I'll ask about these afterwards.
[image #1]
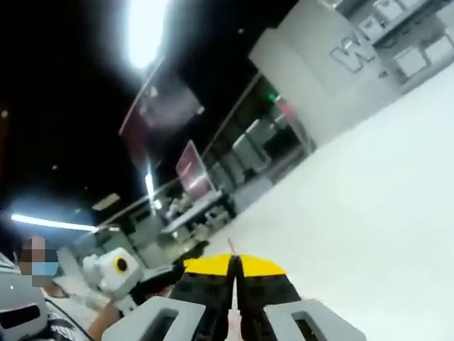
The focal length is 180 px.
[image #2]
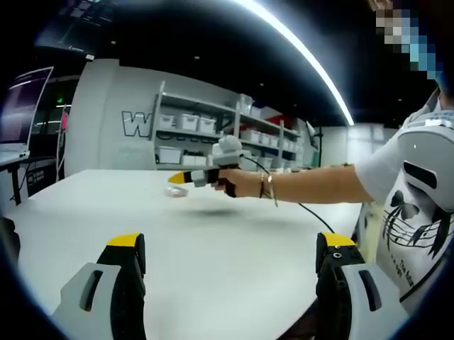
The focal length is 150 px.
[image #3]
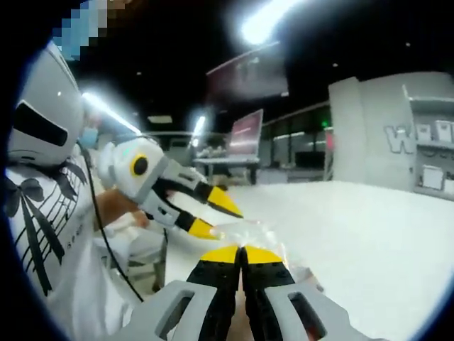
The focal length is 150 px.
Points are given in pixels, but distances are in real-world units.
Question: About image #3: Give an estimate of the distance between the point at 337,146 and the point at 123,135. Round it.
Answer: About 6.4m.

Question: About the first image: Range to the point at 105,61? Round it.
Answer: I'd estimate 1.7m.

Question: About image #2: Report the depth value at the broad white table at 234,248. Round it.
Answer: Looks like 0.2m.

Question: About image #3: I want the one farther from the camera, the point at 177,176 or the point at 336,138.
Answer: The point at 336,138 is the more distant one.

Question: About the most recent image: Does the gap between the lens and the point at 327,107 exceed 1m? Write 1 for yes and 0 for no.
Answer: 1

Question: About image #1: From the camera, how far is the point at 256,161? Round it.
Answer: That's 4.7m.

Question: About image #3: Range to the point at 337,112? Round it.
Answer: 2.5m or so.

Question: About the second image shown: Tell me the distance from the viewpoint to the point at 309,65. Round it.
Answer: It's about 2.5m away.

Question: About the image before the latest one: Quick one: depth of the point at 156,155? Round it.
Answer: The camera is 2.8m from the point at 156,155.

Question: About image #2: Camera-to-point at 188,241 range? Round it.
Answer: The camera is 0.2m from the point at 188,241.

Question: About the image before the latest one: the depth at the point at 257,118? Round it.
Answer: 3.7m.

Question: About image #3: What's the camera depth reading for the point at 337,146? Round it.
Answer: Close to 2.7m.

